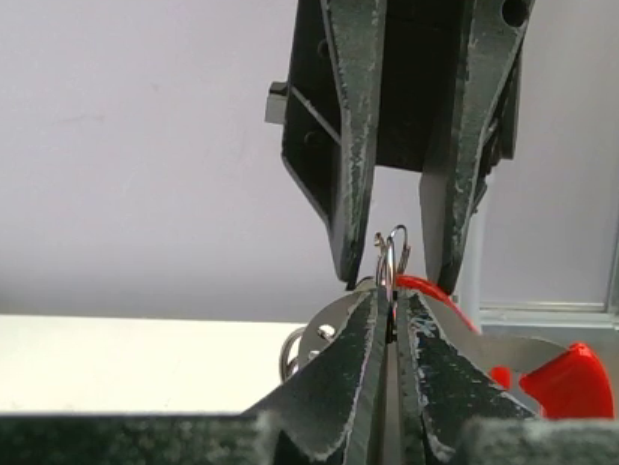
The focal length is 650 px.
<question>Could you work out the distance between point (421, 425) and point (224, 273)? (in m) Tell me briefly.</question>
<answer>Straight-line distance, point (421, 425) to point (224, 273): 0.953 m.</answer>
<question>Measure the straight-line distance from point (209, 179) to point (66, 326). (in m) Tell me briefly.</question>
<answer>From point (209, 179) to point (66, 326) it is 0.303 m.</answer>
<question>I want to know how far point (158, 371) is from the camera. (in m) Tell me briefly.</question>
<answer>The camera sees point (158, 371) at a depth of 0.891 m.</answer>
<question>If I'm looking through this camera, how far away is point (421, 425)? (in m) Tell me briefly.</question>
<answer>Measured from the camera, point (421, 425) is 0.073 m away.</answer>
